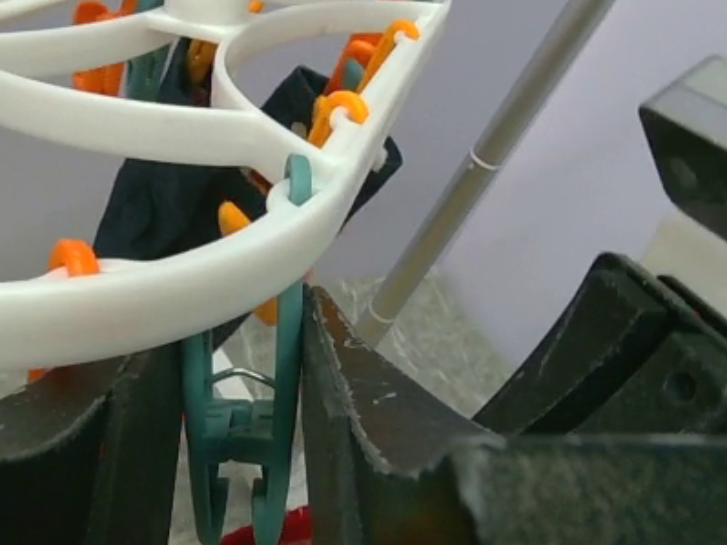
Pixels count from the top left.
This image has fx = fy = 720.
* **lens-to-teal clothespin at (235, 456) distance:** 13.9 cm
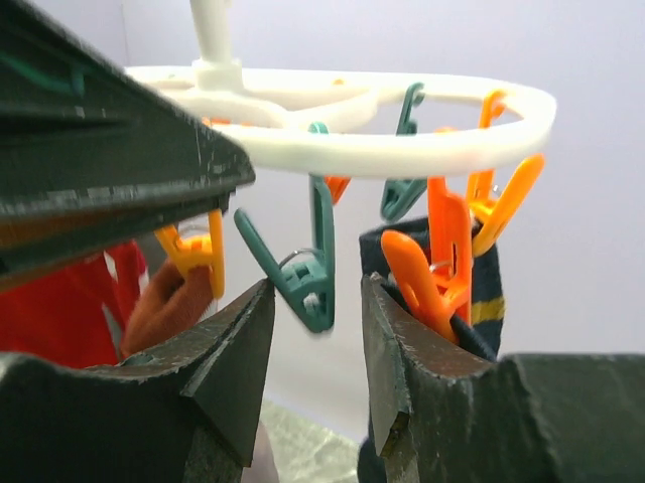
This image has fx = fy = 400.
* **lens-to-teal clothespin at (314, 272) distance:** 13.6 cm
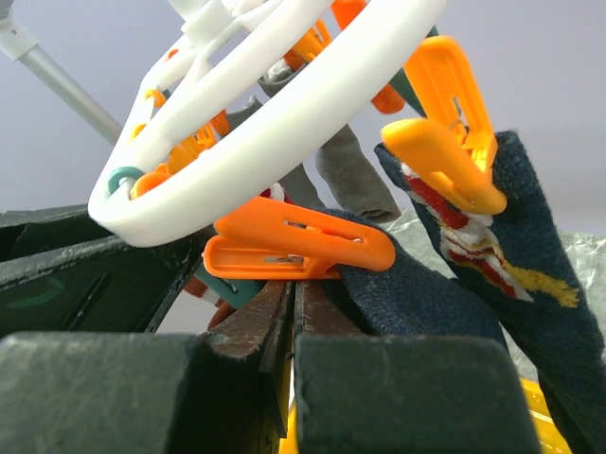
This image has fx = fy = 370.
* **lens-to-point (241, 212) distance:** 9.5 cm
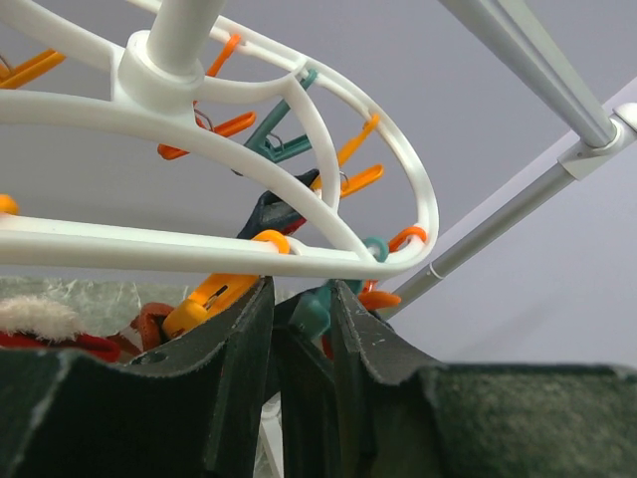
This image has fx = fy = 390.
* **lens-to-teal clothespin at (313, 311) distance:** 17.9 cm
